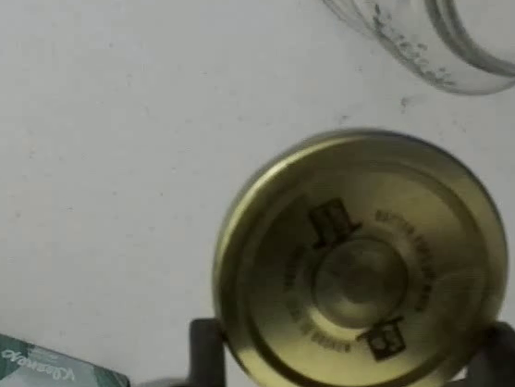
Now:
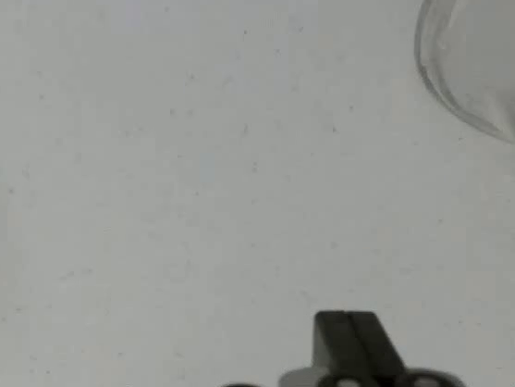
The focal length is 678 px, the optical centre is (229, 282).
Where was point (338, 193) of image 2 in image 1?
[197, 17]
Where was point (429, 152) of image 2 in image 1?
[279, 4]
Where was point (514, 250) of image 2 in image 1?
[341, 126]
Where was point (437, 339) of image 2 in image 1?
hidden
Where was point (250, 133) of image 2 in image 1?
out of view
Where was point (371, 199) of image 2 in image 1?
[224, 32]
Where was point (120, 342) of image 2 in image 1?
out of view
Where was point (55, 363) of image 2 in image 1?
out of view
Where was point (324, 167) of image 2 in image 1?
out of view
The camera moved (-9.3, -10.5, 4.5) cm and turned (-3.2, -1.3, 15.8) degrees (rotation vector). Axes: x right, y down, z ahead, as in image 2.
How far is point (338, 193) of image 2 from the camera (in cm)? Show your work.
In image 1: (197, 17)
Lens distortion: small
Without the rotation = (197, 17) rotated by (3.2, 1.3, -15.8) degrees = (134, -9)
Shift in x = 134 - 338 = -204 px
Pixels from centre = 134 - 229 = -95 px
Depth = (focal length * move right - pixels from centre * move ahead) / shift = (678 * (-9.3) - (-95) * 4.5) / (-204) = (-6305.4 - (-427.5)) / (-204) = -5877.9 / (-204) = 28.8 cm
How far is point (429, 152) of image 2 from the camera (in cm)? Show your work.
In image 1: (279, 4)
Lens distortion: small
Without the rotation = (279, 4) rotated by (3.2, 1.3, -15.8) degrees = (211, -46)
Shift in x = 211 - 429 = -218 px
Pixels from centre = 211 - 229 = -18 px
Depth = (focal length * move right - pixels from centre * move ahead) / shift = (678 * (-9.3) - (-18) * 4.5) / (-218) = (-6305.4 - (-81)) / (-218) = -6224.4 / (-218) = 28.6 cm
